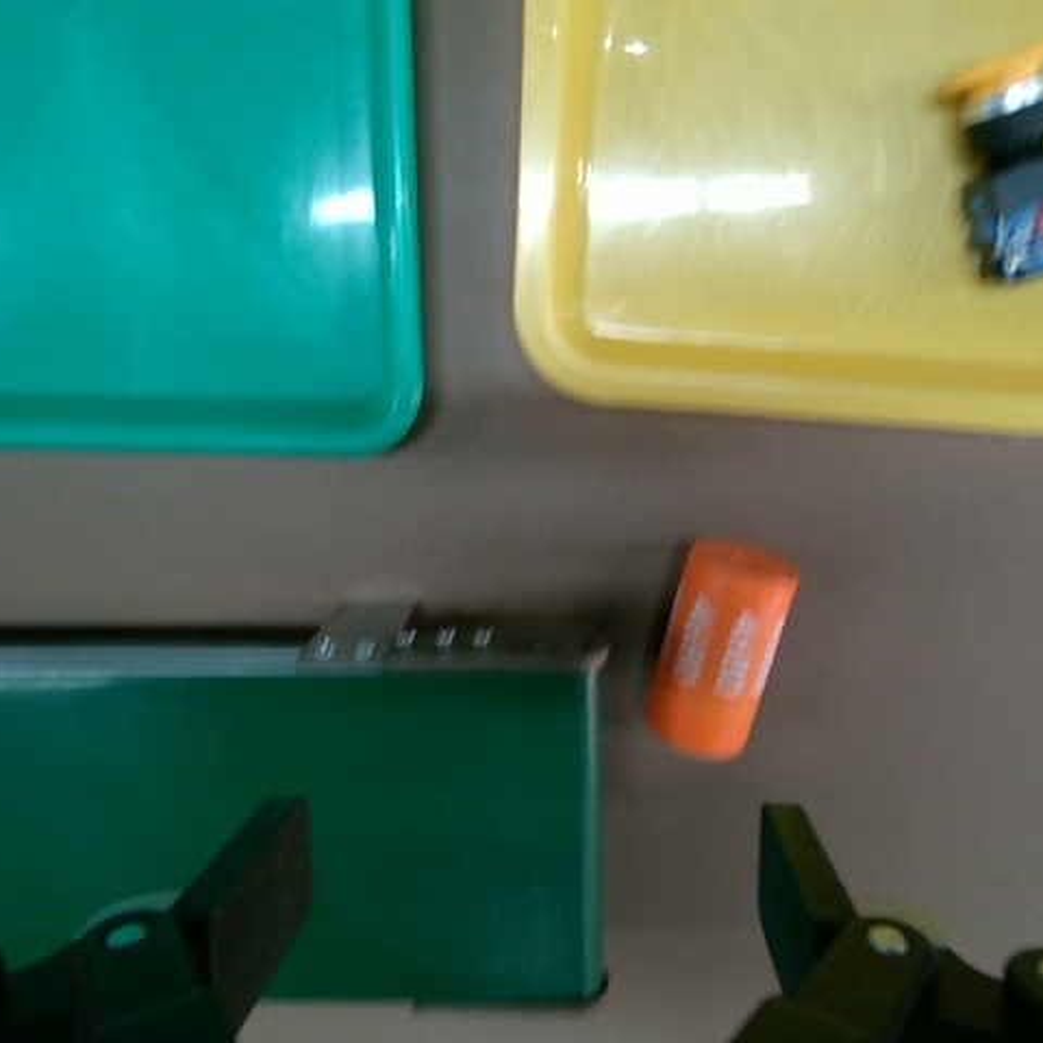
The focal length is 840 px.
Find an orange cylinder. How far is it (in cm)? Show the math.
Pixel: (737, 587)
Edges: (684, 753), (749, 548)
Apparent size = √((749 - 684)² + (753 - 548)²) = 215 px
Real size ≈ 9.0 cm
Depth = focal length · real size / apparent size = 840 · 9.0 / 215 = 35.2 cm
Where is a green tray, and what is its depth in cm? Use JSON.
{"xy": [159, 194], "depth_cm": 33.1}
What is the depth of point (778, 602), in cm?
33.8
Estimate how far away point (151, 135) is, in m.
0.33
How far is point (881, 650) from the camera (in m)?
0.38
